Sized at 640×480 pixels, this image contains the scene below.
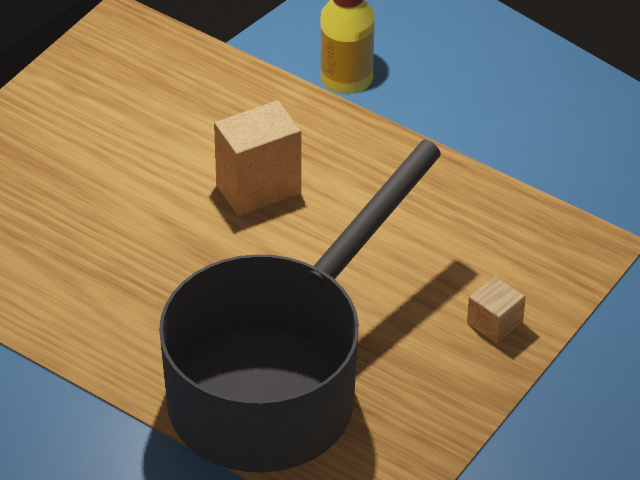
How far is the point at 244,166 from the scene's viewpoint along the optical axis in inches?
86.82

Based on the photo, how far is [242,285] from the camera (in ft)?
6.904

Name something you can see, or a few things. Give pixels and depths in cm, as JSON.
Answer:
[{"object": "pot", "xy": [272, 346], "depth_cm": 213.0}, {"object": "block", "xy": [496, 309], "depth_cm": 211.9}]

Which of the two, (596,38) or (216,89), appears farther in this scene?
(596,38)

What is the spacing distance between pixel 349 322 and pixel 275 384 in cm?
9.6

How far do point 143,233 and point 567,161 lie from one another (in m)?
0.418

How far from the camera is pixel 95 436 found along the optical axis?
2.065m

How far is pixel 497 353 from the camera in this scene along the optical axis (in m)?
2.132

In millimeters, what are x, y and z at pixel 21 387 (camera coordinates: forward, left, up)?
(2103, 264, -130)

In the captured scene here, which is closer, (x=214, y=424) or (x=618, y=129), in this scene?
(x=214, y=424)

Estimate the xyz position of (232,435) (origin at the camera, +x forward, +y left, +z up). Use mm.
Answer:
(2003, 74, -165)

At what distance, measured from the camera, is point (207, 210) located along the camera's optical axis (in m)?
2.254

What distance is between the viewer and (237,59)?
240.2 centimetres

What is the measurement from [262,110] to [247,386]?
28.3 centimetres

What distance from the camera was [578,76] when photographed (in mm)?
2390

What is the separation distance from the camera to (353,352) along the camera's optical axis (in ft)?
6.583

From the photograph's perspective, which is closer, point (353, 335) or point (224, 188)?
point (353, 335)
